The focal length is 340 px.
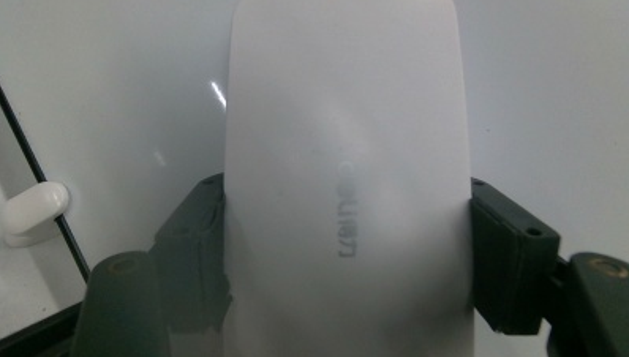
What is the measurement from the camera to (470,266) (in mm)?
83

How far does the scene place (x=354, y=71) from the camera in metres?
0.085

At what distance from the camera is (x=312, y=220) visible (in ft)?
0.267

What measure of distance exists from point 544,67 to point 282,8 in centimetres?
9.8

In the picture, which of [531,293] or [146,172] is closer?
[531,293]

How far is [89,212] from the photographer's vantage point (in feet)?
0.383

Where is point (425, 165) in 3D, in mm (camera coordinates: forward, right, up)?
(83, 27, 3)

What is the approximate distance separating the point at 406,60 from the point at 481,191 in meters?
0.037

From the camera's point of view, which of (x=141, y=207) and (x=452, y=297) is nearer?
(x=452, y=297)

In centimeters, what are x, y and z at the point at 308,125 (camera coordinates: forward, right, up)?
(8.3, -0.1, 1.3)

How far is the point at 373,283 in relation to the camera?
0.264 ft

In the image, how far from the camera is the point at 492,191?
3.37 inches

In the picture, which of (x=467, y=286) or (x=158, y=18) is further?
(x=158, y=18)

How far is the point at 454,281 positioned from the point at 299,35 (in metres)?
0.071

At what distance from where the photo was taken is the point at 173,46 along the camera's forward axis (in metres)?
0.122

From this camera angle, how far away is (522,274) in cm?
6.9

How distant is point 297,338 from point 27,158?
0.383 feet
